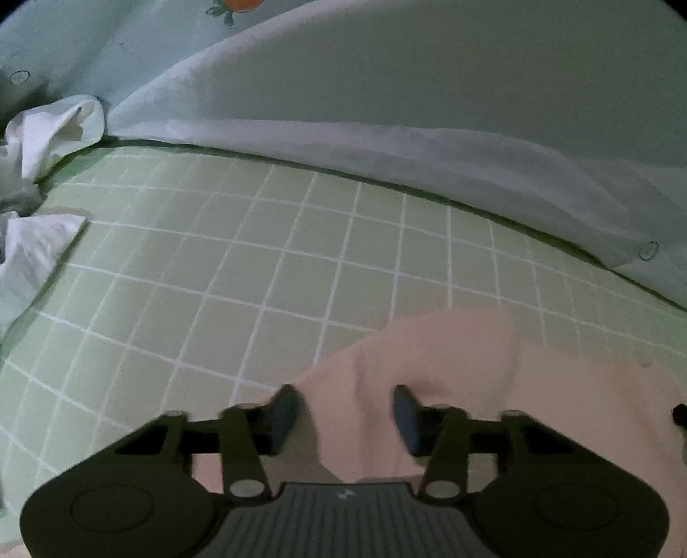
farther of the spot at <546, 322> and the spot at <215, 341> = spot at <546, 322>
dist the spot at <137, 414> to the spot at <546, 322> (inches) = 10.5
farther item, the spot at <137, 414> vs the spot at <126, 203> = spot at <126, 203>
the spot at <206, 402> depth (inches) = 6.0
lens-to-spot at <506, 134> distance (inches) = 8.0
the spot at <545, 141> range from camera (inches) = 7.7
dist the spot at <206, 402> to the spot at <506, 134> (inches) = 10.2
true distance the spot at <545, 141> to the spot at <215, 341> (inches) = 10.3
